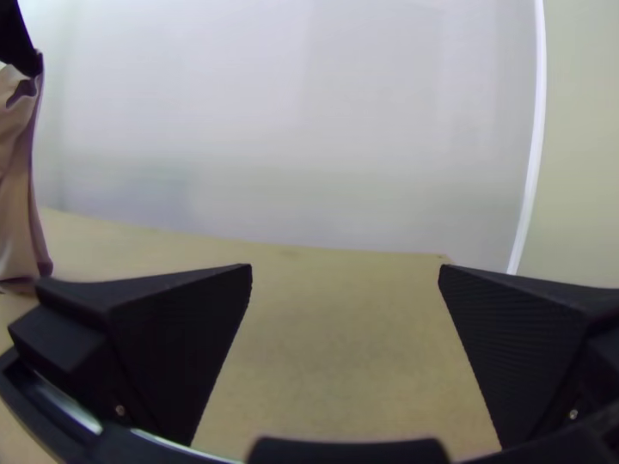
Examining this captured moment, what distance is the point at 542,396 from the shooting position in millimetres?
43

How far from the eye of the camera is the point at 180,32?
1.716ft

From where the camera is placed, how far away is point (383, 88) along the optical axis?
546 millimetres

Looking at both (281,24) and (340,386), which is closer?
(340,386)

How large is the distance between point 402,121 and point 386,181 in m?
0.135

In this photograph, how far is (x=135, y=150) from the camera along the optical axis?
0.618 m

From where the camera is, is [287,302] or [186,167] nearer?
[287,302]

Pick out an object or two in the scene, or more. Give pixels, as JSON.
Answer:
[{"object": "shirt", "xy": [14, 189]}]

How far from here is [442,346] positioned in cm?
28.9

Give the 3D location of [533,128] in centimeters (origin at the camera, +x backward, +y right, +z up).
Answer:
(-54.5, 55.2, 24.7)

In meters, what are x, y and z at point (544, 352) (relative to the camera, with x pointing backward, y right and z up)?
(-0.045, 0.049, -0.029)

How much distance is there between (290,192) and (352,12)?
1.369ft

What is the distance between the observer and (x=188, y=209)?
0.652 metres

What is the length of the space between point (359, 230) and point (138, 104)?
2.010 ft

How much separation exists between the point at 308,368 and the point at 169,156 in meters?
0.563

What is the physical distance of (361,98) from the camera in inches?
21.89

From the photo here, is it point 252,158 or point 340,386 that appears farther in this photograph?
point 252,158

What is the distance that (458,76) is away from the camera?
523mm
